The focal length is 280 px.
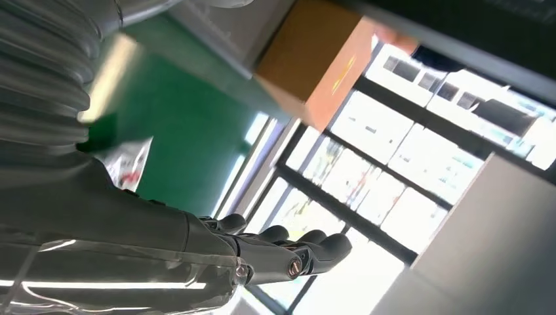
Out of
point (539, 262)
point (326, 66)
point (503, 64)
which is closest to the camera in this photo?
point (503, 64)

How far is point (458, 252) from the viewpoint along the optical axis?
5.852ft

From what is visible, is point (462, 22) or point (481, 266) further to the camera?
point (481, 266)

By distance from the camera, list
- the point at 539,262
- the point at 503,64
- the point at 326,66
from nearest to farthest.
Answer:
the point at 503,64 < the point at 326,66 < the point at 539,262

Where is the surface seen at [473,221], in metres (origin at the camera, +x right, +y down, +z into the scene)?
(1.253, 0.385, 1.787)

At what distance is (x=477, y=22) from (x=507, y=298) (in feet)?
6.835

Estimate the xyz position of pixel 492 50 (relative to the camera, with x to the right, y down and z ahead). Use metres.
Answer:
(0.224, -0.115, 0.291)

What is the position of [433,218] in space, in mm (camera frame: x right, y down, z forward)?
(1135, 417, 2031)

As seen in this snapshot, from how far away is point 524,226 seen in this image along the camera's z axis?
172.2 centimetres

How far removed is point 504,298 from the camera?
170.1 centimetres

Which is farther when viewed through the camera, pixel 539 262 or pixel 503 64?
pixel 539 262

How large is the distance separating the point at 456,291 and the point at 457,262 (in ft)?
0.589

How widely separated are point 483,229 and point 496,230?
0.072 meters

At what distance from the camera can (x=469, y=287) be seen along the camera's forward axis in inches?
68.86

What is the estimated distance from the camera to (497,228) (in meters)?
1.751

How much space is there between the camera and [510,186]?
5.821 feet

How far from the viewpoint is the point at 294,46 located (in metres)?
0.413

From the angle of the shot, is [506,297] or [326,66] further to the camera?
[506,297]

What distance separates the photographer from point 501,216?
1.757 metres

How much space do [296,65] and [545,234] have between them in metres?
2.123

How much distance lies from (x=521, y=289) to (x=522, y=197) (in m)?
0.555

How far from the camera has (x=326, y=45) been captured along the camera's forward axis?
16.13 inches

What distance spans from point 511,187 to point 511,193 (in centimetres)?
4.2
